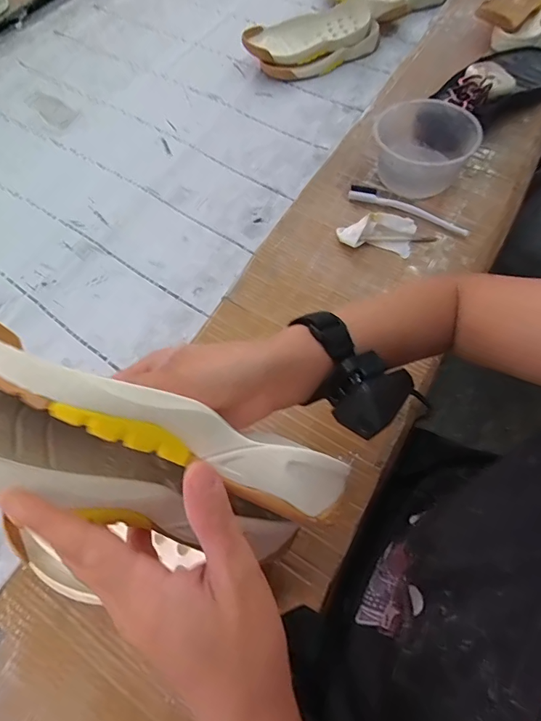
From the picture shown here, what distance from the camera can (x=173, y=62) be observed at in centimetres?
83.6

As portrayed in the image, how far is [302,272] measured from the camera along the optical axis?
1.814 feet

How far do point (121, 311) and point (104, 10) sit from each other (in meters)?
0.873

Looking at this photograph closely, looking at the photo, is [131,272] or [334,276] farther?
[131,272]

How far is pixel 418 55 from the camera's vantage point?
0.798 meters

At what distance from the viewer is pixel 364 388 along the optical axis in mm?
267

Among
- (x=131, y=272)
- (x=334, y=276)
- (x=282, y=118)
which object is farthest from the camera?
(x=282, y=118)

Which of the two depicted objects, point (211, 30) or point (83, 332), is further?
point (211, 30)

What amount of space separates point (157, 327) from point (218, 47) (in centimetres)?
67.9

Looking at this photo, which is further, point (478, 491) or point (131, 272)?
point (131, 272)

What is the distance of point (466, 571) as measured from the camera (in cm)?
25.8

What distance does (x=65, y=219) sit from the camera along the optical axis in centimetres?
65.7

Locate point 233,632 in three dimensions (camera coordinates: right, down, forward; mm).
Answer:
(-15, 110, 180)

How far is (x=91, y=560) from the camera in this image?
6.90 inches

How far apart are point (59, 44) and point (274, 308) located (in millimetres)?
872

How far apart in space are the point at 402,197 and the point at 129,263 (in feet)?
1.343

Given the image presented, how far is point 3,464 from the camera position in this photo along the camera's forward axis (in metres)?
0.187

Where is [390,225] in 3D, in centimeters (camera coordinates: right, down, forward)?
(16.1, -18.2, 56.2)

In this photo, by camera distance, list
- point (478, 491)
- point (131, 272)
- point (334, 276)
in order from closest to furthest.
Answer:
point (478, 491), point (334, 276), point (131, 272)

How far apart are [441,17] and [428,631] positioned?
1017 mm

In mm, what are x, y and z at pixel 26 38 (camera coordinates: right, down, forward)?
(-552, -728, 911)

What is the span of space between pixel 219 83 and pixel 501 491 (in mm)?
850

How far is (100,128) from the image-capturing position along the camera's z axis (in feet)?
2.476
